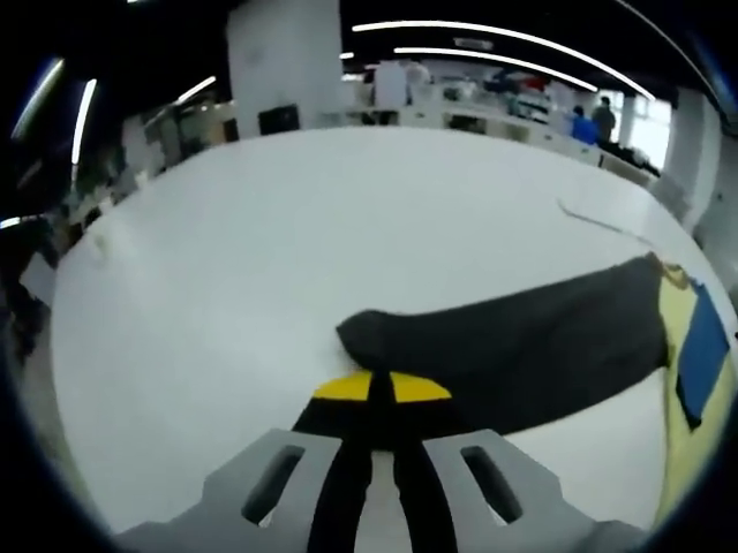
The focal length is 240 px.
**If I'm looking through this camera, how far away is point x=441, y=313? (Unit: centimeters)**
Along the camera's viewing axis, point x=441, y=313 is 14.9 centimeters out.

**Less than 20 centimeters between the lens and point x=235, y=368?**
Yes

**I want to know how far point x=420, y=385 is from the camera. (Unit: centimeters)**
The camera is separated from point x=420, y=385 by 9.8 centimeters.

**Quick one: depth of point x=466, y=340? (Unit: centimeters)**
Point x=466, y=340 lies at roughly 13.6 centimeters from the camera.

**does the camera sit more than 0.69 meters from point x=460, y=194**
No

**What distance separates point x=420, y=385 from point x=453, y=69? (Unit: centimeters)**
Going straight from point x=420, y=385 to point x=453, y=69 covers 660.9 centimeters.

